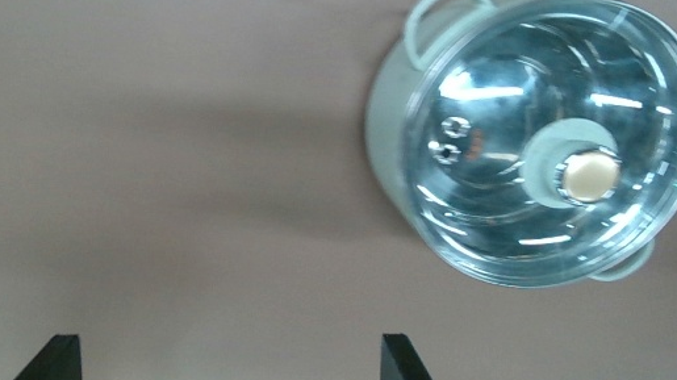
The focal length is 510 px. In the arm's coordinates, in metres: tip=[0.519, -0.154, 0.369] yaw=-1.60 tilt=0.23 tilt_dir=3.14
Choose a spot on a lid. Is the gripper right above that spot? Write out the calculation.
Lid: pixel (542, 140)
Going straight down, the gripper lands at: (250, 98)
Error right in the picture ≈ 0.213 m
Error up in the picture ≈ -0.001 m
Picture right, in the arm's axes = (cos(yaw), sin(yaw)) = (cos(-1.60), sin(-1.60)) = (-0.029, -1.000)
Picture up, in the arm's axes = (-sin(yaw), cos(yaw)) = (1.000, -0.029)
Move = error right × picture right + error up × picture up = 0.213 × (-0.029, -1.000) + (-0.001) × (1.000, -0.029) = (-0.007, -0.213) m
Goal = tip + move = (0.519, -0.154) + (-0.007, -0.213) = (0.512, -0.367) m
Distance to move = √((-0.007)² + (-0.213)²) = 0.213 m
Lined up (within 0.02 m)? 0.213 ≥ 0.02, so no
